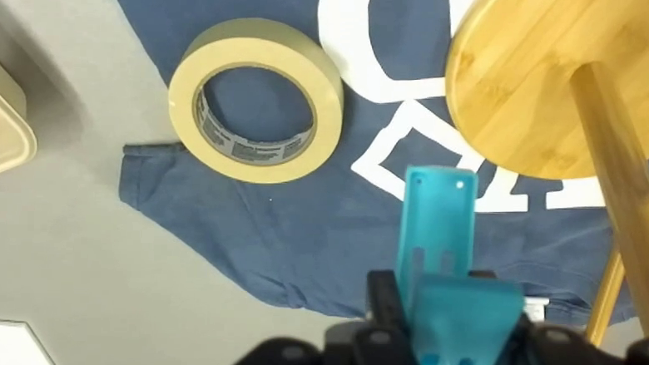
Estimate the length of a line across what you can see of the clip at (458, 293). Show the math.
Real span ≈ 2.5 cm
Endpoints: (404, 306), (505, 282)
Span in the image = sqrt((505 - 404)^2 + (306 - 282)^2) = 104 px
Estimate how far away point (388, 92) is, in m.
0.398
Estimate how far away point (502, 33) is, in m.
0.344
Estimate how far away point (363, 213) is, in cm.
48.5
